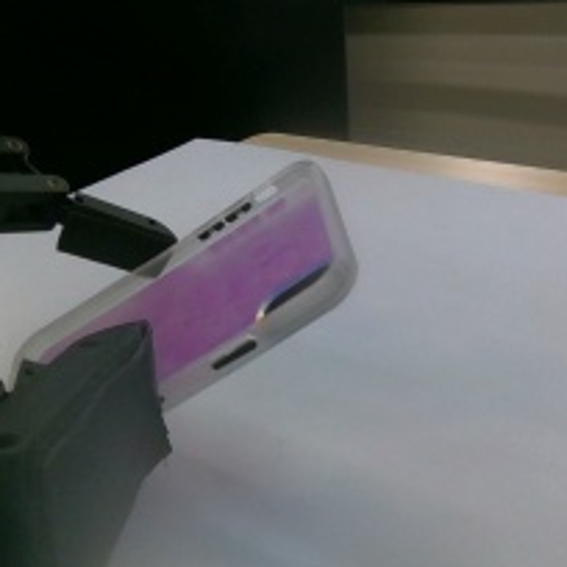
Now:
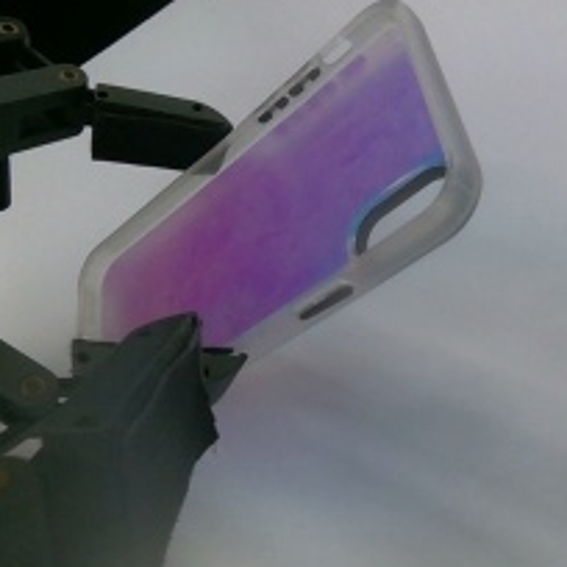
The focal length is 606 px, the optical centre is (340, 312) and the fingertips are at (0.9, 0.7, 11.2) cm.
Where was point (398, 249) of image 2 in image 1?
[295, 314]
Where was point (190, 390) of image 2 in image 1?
[137, 399]
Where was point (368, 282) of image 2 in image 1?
[270, 340]
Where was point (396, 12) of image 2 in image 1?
[310, 170]
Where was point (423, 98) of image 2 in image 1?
[324, 224]
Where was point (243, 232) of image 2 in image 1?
[173, 317]
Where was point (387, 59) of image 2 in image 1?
[301, 201]
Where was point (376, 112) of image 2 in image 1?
[289, 233]
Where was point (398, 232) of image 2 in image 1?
[296, 301]
